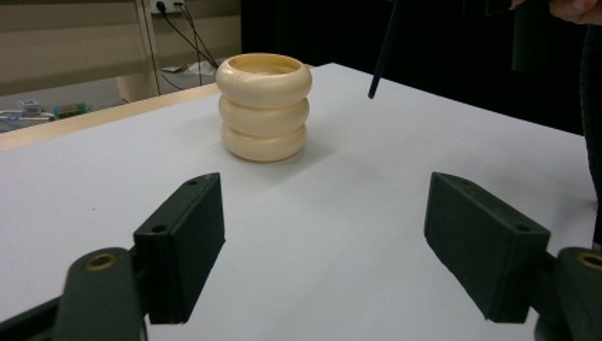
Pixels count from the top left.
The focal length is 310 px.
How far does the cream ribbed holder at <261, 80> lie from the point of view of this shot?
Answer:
29.5 cm
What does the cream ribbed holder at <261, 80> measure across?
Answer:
9.6 cm
